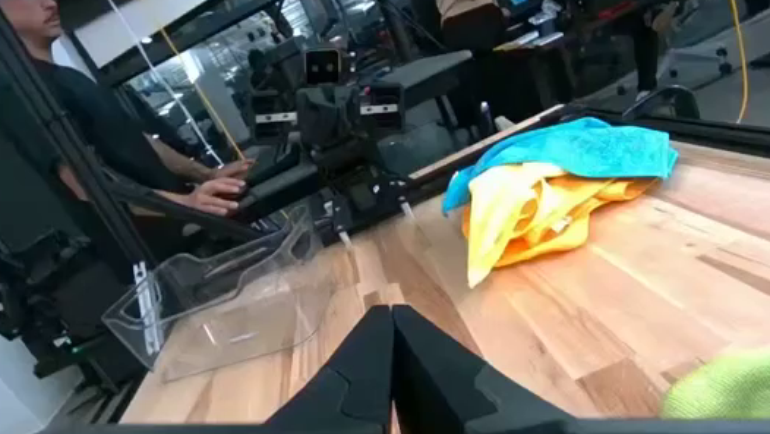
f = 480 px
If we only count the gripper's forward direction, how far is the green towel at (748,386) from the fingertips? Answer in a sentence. Along the gripper's pointing direction, the green towel at (748,386) lies ahead of the fingertips by 10.1 centimeters.
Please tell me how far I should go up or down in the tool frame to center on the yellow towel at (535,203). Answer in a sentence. For the arm to point straight at the yellow towel at (535,203), its up/down shift in the gripper's frame is 6.9 centimeters down.
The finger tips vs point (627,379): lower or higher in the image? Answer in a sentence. In the image, the finger tips appear higher than point (627,379).
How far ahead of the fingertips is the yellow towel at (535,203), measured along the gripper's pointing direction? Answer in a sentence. The approach-axis offset between the TCP and the yellow towel at (535,203) is 34.8 centimeters.
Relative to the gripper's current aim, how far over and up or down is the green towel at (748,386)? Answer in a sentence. The end effector points straight at the green towel at (748,386) after shifting 19.0 centimeters right and 9.4 centimeters down.
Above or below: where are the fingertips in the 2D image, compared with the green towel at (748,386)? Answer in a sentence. In the 2D image, the fingertips are above the green towel at (748,386).
